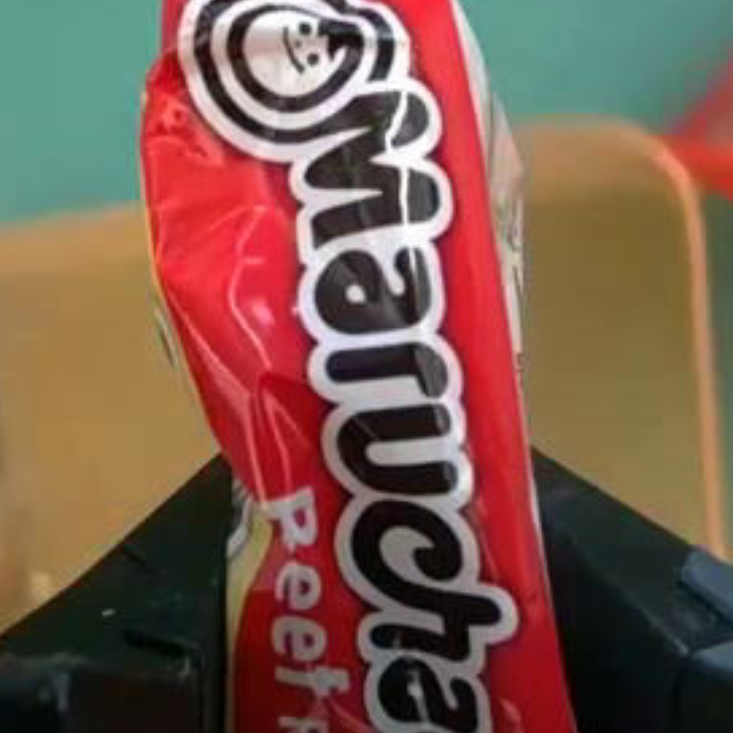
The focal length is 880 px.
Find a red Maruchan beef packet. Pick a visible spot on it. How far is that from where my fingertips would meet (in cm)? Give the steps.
Where the fingertips would meet: at (401, 492), depth ~ 10.9 cm
Red Maruchan beef packet: at (332, 179), depth ~ 6.6 cm
Forward = object depth - fingertip depth = 6.6 - 10.9 = -4.3 cm
Right of the fingertips ~ -0.9 cm
Down from the fingertips ~ -3.1 cm
Total distance = sqrt(forward**2 + right**2 + down**2) = sqrt((-4.3)**2 + (-0.9)**2 + (-3.1)**2) = 5.4 cm
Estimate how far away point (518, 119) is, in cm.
21.6
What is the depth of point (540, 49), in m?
0.210
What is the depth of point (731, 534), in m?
0.204
